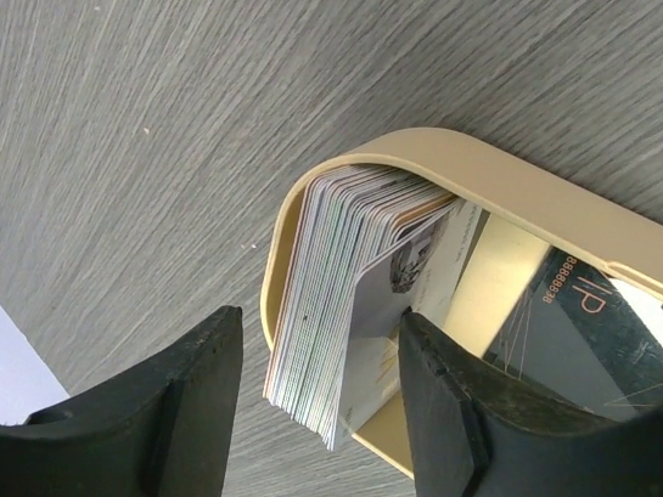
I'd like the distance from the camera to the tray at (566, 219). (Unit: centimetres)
12.7 centimetres
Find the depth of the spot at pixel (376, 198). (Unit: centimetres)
12.7 centimetres
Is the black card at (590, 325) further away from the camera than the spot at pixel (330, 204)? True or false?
true
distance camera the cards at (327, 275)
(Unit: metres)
0.135 metres
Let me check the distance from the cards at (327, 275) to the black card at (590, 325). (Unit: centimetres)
8.5 centimetres
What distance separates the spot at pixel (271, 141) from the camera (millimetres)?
203 millimetres
